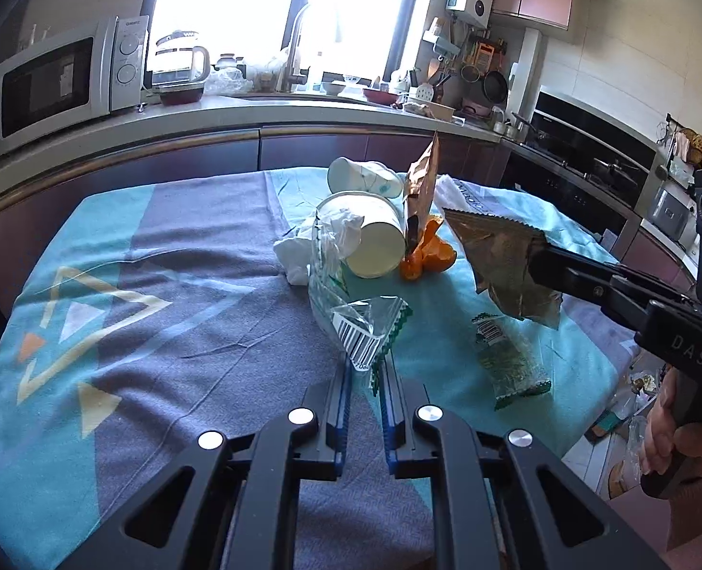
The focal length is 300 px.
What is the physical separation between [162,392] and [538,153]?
5.786 ft

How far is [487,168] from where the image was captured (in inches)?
57.24

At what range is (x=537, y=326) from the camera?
0.785 ft

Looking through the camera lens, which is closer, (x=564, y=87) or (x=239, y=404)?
(x=239, y=404)

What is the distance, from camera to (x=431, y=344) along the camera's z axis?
0.675 ft

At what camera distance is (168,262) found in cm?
21.8

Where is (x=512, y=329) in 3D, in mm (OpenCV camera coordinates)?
(121, 34, 198)

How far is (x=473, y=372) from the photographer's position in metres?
0.19

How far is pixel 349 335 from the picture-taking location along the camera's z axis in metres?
0.12

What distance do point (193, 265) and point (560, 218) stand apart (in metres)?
0.67

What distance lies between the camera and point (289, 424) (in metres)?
0.07

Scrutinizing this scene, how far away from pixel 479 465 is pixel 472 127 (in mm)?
1437

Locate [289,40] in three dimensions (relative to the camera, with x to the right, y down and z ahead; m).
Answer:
(-0.294, -1.099, 0.973)

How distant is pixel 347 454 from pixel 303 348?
0.241 ft

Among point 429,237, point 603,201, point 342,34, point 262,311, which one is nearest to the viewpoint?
point 262,311

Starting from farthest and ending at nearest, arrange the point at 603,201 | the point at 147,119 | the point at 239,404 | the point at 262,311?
the point at 603,201, the point at 147,119, the point at 262,311, the point at 239,404

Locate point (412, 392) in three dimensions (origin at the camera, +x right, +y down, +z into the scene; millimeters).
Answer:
(20, 35, 91)

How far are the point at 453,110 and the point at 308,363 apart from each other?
1287mm

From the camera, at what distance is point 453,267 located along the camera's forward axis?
291 mm

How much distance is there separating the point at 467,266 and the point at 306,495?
0.27m

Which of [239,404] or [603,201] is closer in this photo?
[239,404]

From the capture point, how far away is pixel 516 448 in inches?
2.34
